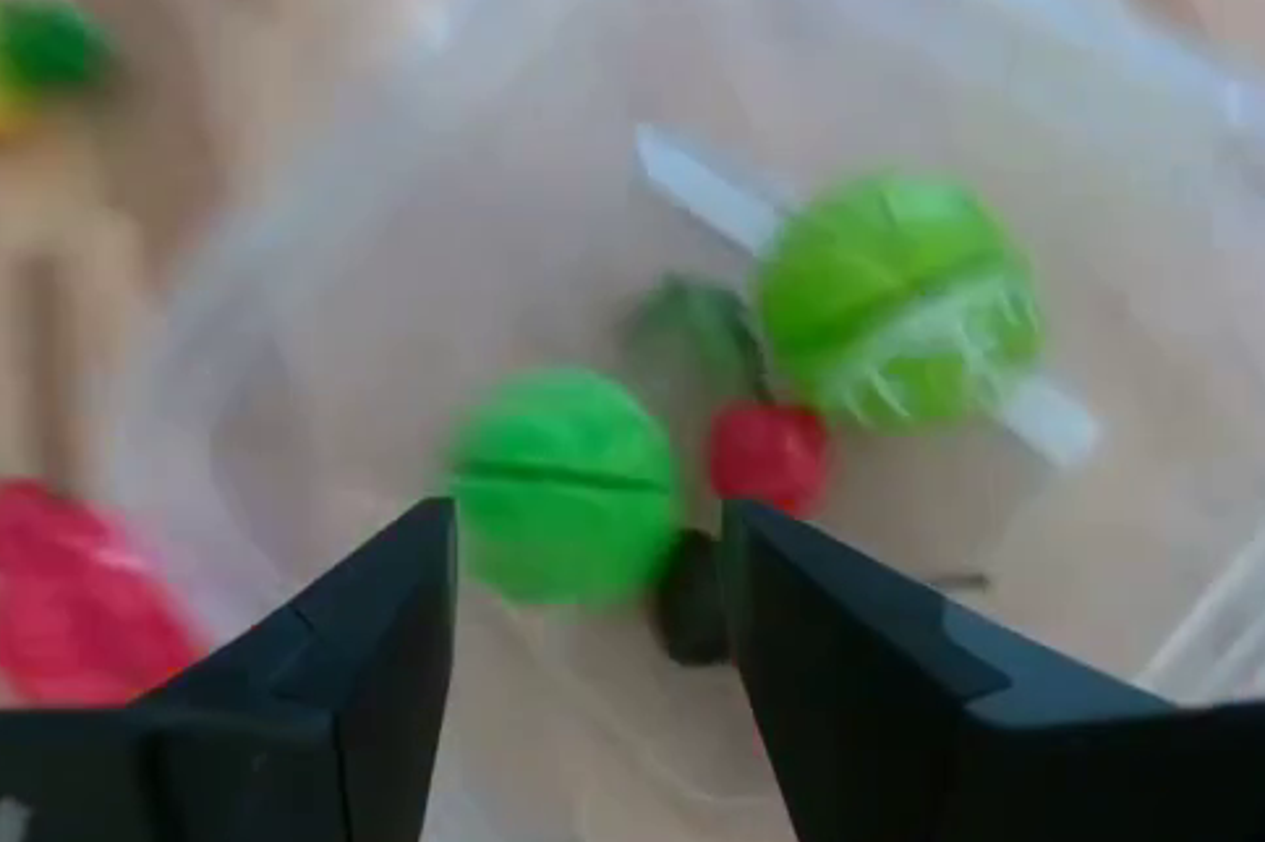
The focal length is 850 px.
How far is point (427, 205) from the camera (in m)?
0.23
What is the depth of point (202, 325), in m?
0.24
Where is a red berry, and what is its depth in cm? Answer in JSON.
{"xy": [764, 453], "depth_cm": 17.2}
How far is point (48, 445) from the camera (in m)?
0.25
